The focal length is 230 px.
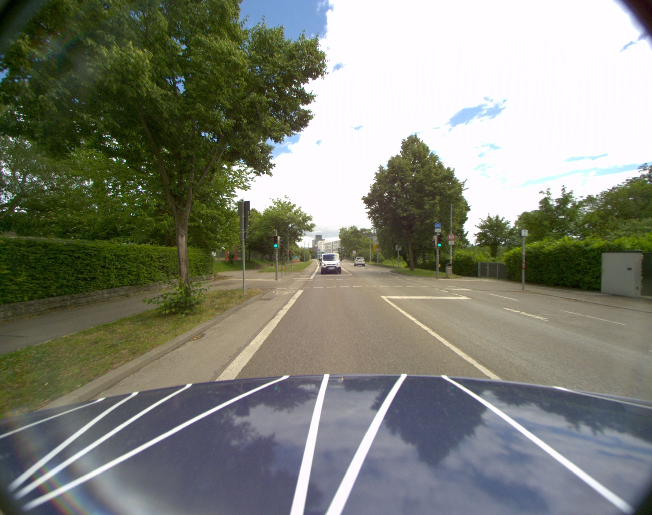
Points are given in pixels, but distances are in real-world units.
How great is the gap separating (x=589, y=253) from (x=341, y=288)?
443 inches

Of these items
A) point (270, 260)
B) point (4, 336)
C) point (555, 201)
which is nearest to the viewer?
point (4, 336)

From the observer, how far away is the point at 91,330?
5.48m

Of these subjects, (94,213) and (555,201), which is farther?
(555,201)

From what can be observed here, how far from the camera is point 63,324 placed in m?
5.89

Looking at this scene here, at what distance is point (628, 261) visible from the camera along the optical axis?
29.3 ft

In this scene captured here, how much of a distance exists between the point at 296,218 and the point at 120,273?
26.5 m

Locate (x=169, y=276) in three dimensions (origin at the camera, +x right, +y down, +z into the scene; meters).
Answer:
(-7.62, 0.79, 11.04)

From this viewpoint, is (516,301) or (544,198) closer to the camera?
(516,301)

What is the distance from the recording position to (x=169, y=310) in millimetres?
6050

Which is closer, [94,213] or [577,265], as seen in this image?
[577,265]

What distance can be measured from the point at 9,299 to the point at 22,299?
0.74ft

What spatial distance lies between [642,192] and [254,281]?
59.4m

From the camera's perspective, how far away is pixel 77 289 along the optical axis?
7.00 m

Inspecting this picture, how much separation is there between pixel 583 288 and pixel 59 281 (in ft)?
66.0

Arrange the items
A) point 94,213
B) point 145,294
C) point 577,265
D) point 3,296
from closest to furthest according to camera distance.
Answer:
point 3,296
point 145,294
point 577,265
point 94,213

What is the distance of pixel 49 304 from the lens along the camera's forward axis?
626 centimetres

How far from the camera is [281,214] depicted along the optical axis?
31.8 metres

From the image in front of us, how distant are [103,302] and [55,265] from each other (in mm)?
1836

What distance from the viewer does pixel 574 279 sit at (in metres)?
11.1

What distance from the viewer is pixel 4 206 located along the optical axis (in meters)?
13.9

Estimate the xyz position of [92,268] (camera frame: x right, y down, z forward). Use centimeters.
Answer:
(-758, 27, 741)

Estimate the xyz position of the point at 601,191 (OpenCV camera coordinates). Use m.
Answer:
(45.11, -11.30, 37.62)
